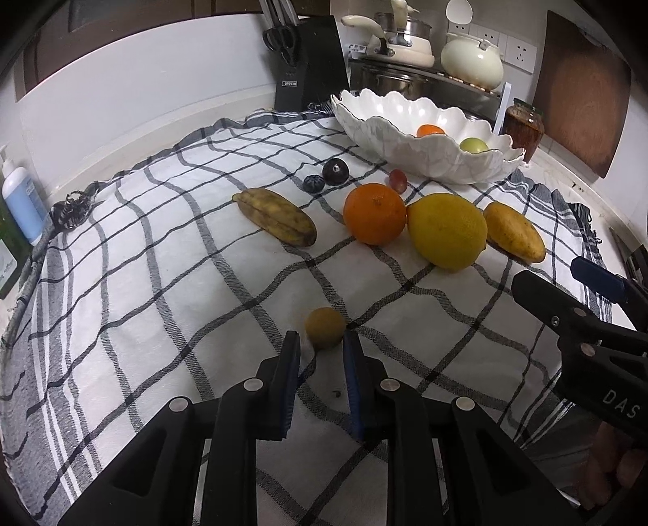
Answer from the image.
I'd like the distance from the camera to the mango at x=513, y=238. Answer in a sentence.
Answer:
The camera depth at the mango at x=513, y=238 is 6.9 in.
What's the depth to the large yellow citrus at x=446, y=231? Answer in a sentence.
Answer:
The large yellow citrus at x=446, y=231 is at a depth of 5.9 in.
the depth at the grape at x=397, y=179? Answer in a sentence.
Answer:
In camera coordinates, the grape at x=397, y=179 has a depth of 9.4 in.
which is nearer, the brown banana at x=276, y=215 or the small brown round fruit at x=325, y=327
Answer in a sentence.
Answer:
Looking at the brown banana at x=276, y=215 and the small brown round fruit at x=325, y=327, the camera sits closer to the small brown round fruit.
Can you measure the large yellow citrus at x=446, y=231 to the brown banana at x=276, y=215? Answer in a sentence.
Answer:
As the crow flies, the large yellow citrus at x=446, y=231 to the brown banana at x=276, y=215 is 4.7 in.
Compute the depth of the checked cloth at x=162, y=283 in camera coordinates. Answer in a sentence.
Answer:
The photo places the checked cloth at x=162, y=283 at a depth of 6.4 in.
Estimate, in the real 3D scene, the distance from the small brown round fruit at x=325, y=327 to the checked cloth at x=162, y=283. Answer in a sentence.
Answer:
The small brown round fruit at x=325, y=327 and the checked cloth at x=162, y=283 sit about 5.1 in from each other.
